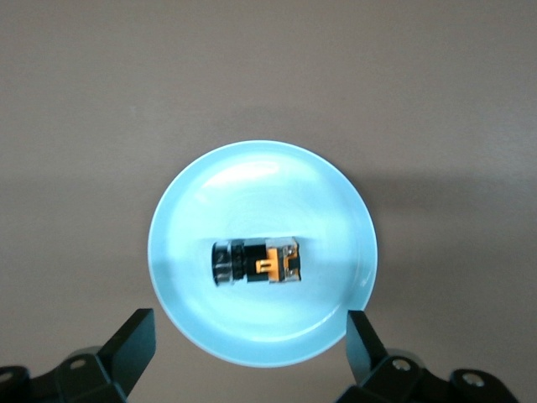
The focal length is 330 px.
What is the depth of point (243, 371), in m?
0.291
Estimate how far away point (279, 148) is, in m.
0.255
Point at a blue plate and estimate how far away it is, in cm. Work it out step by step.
Pixel: (248, 189)
Endpoints: (148, 253), (376, 253)
Apparent size = 376 - 148 = 228 px
Real size ≈ 18.4 cm
Distance = focal length · real size / apparent size = 330 · 18.4 / 228 = 26.6 cm
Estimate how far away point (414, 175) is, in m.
0.262
